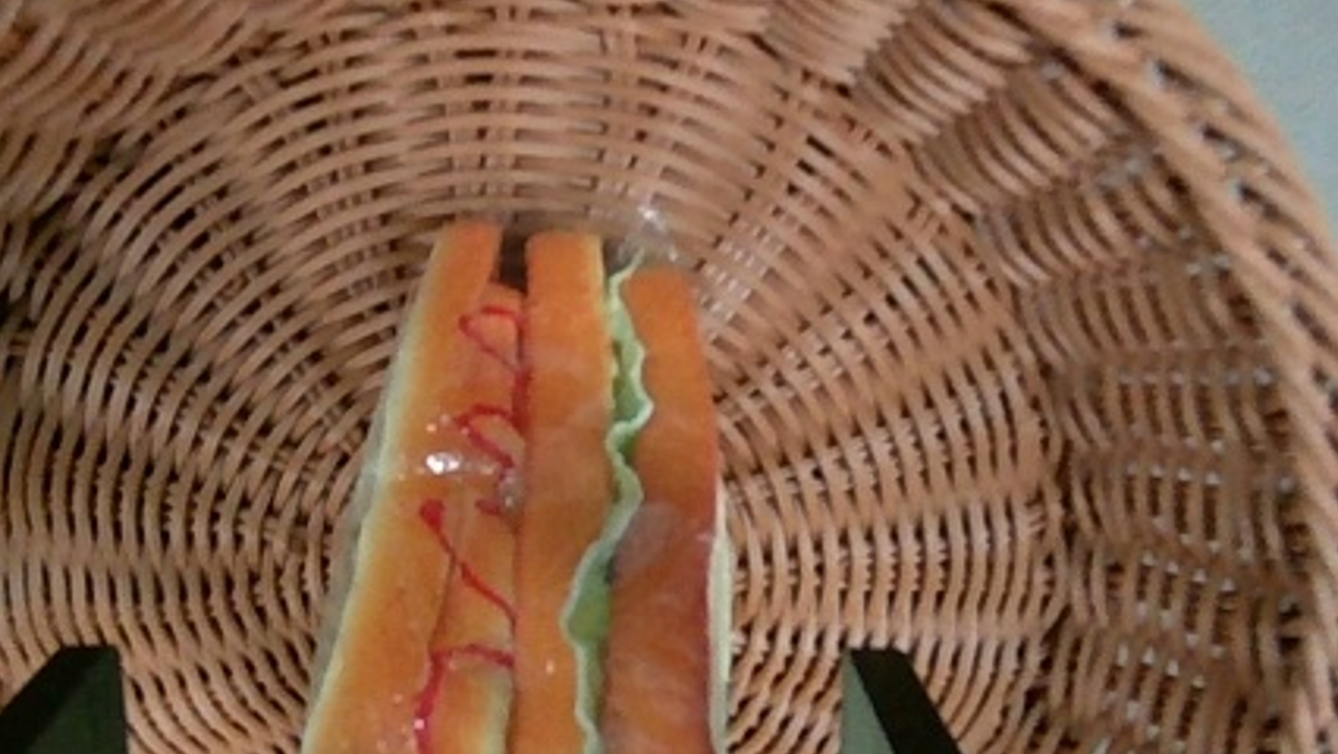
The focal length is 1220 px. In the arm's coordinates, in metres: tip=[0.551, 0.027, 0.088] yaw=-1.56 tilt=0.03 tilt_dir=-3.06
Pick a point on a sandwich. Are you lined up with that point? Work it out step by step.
Sandwich: at (529, 611)
Spot straight below the gripper: (492, 670)
Gap right in the picture ≈ 0.005 m
Gap up in the picture ≈ 0.014 m
Picture right, in the arm's axes = (cos(yaw), sin(yaw)) = (cos(-1.56), sin(-1.56)) = (0.011, -1.000)
Picture up, in the arm's axes = (-sin(yaw), cos(yaw)) = (1.000, 0.011)
Move = gap right × picture right + gap up × picture up = 0.005 × (0.011, -1.000) + 0.014 × (1.000, 0.011) = (0.014, -0.005) m
New position = tip + move = (0.551, 0.027) + (0.014, -0.005) = (0.565, 0.022) m
Distance to move = √(0.014² + (-0.005)²) = 0.015 m
Lined up (within 0.02 m)? 0.015 < 0.02, so yes
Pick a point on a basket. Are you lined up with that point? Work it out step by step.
Basket: at (14, 139)
Spot straight below the gripper: (492, 670)
Gap right in the picture ≈ -0.085 m
Gap up in the picture ≈ 0.068 m
Picture right, in the arm's axes = (cos(yaw), sin(yaw)) = (cos(-1.56), sin(-1.56)) = (0.011, -1.000)
Picture up, in the arm's axes = (-sin(yaw), cos(yaw)) = (1.000, 0.011)
Move = gap right × picture right + gap up × picture up = -0.085 × (0.011, -1.000) + 0.068 × (1.000, 0.011) = (0.067, 0.086) m
New position = tip + move = (0.551, 0.027) + (0.067, 0.086) = (0.618, 0.113) m
Distance to move = √(0.067² + 0.086²) = 0.109 m
Lined up (within 0.02 m)? 0.109 ≥ 0.02, so no
